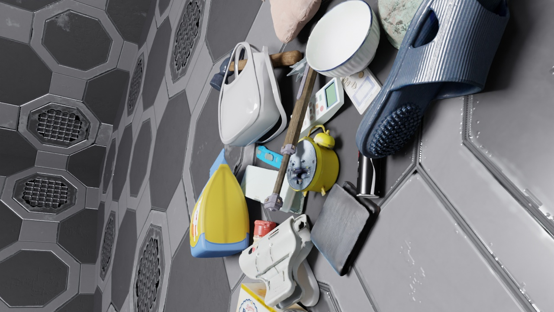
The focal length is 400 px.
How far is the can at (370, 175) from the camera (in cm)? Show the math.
Edge pixels: (369, 158), (368, 198)
Actual size ≈ 5.5 cm
Size in pixels = √((369 − 368)² + (198 − 158)²) = 40 px
Depth = focal length × actual size / size in pixels = 400 × 5.5 / 40 = 55.0 cm
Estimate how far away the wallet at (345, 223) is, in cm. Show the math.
Edge pixels: (369, 199), (332, 268)
Actual size ≈ 11.4 cm
Size in pixels = √((369 − 332)² + (268 − 199)²) = 78 px
Depth = focal length × actual size / size in pixels = 400 × 11.4 / 78 = 58.5 cm
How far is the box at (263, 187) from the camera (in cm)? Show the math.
Edge pixels: (242, 177), (304, 200)
Actual size ≈ 12.5 cm
Size in pixels = √((304 − 242)² + (200 − 177)²) = 66 px
Depth = focal length × actual size / size in pixels = 400 × 12.5 / 66 = 75.8 cm
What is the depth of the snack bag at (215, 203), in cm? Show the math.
Edge pixels: (223, 148), (223, 257)
Actual size ≈ 23.0 cm
Size in pixels = 257 − 148 = 109 px
Depth = focal length × actual size / size in pixels = 400 × 23.0 / 109 = 84.4 cm
